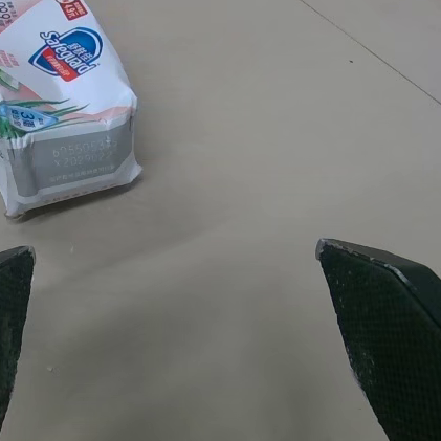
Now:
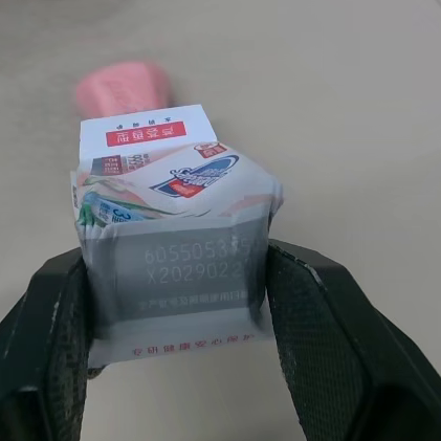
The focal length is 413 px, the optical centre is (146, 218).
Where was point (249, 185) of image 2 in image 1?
moved
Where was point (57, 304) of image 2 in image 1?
on the gripper
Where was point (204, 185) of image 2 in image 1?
moved
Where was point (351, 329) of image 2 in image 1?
on the gripper
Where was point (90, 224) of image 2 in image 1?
moved
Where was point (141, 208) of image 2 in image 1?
moved
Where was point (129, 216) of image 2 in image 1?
moved
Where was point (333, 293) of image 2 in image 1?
on the gripper
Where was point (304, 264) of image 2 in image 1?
on the gripper
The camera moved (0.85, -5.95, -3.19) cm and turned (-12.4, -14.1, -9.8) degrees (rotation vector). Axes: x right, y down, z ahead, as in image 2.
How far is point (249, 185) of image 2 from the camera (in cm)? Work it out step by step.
Same point in image 1: it moved, so can't triangulate
Depth by eye ~ 9.2 cm
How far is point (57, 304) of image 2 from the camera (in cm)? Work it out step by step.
Same point in image 1: it moves with the camera, so can't triangulate
Depth by eye ~ 7.0 cm
